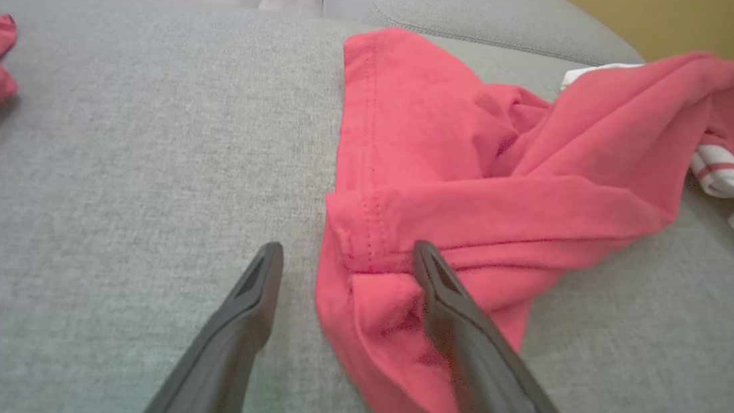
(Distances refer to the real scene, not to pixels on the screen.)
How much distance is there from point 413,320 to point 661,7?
2.955 ft

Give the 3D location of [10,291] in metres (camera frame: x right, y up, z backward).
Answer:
(-0.102, -0.024, -0.082)

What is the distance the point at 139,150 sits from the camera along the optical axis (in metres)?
0.13

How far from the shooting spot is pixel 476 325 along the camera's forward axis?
75 millimetres

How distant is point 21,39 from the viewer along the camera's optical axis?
174mm

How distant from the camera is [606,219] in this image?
0.12 m

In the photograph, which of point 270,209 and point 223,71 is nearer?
point 270,209

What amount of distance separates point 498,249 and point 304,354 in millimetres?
70

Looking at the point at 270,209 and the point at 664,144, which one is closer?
the point at 270,209

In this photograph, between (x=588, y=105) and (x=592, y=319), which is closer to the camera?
(x=592, y=319)

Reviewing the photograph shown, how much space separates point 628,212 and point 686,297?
56 millimetres

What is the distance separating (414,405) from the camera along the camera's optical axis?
8.2 centimetres

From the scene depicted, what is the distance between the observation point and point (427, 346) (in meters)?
0.09

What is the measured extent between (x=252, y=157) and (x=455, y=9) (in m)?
0.51

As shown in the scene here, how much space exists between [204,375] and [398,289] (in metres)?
0.06

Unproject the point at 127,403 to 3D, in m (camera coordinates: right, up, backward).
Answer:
(-0.060, -0.049, -0.074)

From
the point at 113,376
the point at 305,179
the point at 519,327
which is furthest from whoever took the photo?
the point at 305,179

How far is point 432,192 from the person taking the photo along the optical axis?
0.369ft

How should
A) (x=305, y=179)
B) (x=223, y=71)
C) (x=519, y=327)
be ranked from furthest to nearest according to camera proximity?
1. (x=223, y=71)
2. (x=305, y=179)
3. (x=519, y=327)

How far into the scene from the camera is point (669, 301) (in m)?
0.13

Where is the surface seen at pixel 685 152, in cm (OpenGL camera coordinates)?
(14.0, 2.4, -14.8)

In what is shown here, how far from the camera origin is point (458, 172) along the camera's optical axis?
134 millimetres
